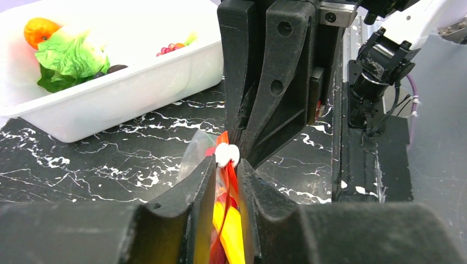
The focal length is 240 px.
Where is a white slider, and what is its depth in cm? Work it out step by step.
Position in the image: (227, 152)
Opposite edges: (227, 144), (227, 164)
Apparent size = 164 - 144 = 20 px
True size ~ 1.3 cm
Depth = focal length * true size / apparent size = 240 * 1.3 / 20 = 15.6 cm
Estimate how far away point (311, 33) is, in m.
0.125
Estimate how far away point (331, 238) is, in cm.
3.1
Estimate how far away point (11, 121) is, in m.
0.527
